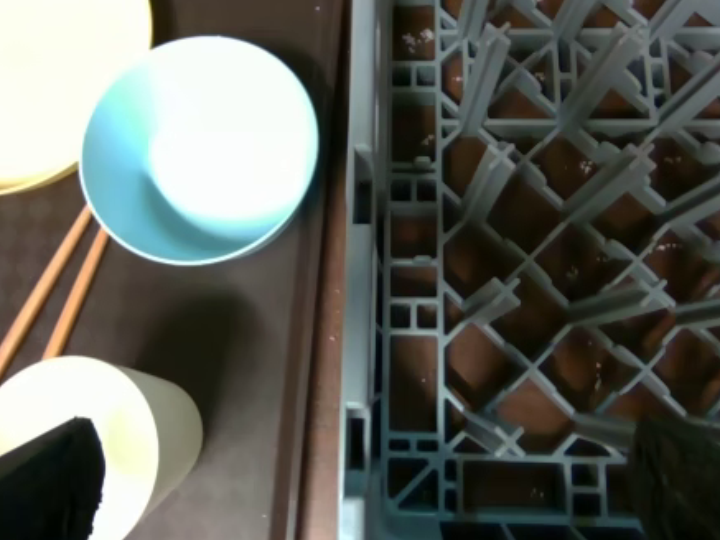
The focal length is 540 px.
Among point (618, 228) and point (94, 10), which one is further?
point (94, 10)

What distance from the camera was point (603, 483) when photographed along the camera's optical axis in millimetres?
256

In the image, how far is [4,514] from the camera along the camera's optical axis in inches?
2.76

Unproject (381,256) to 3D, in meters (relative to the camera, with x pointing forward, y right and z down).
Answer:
(0.279, 0.011, -0.007)

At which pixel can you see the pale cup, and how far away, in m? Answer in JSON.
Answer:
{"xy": [139, 422], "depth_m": 0.198}

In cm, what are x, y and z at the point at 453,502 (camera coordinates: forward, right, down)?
(25.8, 4.5, 11.3)

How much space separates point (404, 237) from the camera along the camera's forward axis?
28.4 cm

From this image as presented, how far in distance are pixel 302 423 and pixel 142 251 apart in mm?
117

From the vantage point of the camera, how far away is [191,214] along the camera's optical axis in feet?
0.981

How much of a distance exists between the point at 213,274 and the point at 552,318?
0.182 meters

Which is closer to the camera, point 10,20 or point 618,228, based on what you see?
point 618,228

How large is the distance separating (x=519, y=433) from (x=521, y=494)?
31 mm

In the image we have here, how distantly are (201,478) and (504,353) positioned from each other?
0.549ft

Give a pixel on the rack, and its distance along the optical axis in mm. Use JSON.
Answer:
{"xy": [607, 236], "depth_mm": 287}

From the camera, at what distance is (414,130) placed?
297 mm

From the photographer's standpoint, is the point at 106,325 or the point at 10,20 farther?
the point at 10,20

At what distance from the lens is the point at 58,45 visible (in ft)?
1.060

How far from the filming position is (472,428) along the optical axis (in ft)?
0.857

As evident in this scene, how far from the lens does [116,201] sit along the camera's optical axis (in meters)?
0.270
